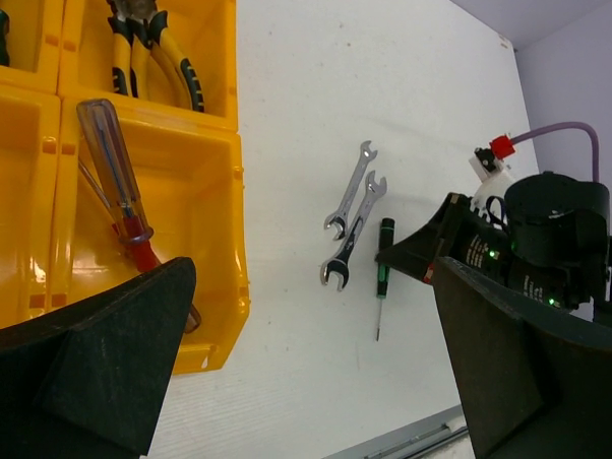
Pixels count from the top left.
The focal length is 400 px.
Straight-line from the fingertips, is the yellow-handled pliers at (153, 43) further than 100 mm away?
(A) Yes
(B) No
(A)
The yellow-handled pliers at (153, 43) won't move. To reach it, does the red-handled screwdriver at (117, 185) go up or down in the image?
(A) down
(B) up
(B)
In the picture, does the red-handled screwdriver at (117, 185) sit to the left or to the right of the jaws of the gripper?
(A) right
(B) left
(B)
